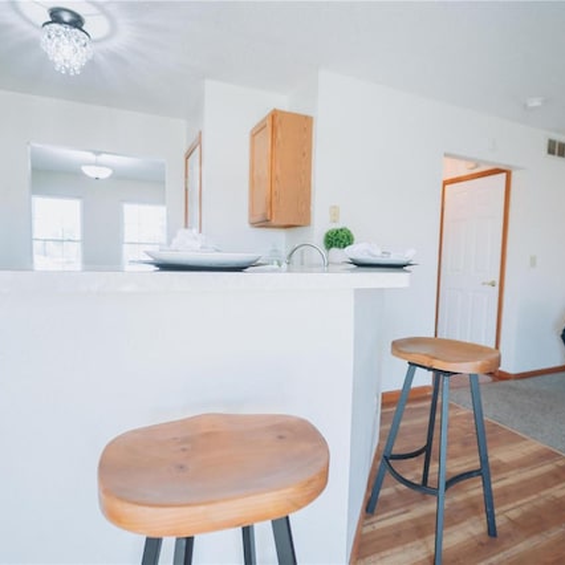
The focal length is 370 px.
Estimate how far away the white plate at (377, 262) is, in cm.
141.7
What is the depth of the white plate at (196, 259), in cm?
90.3
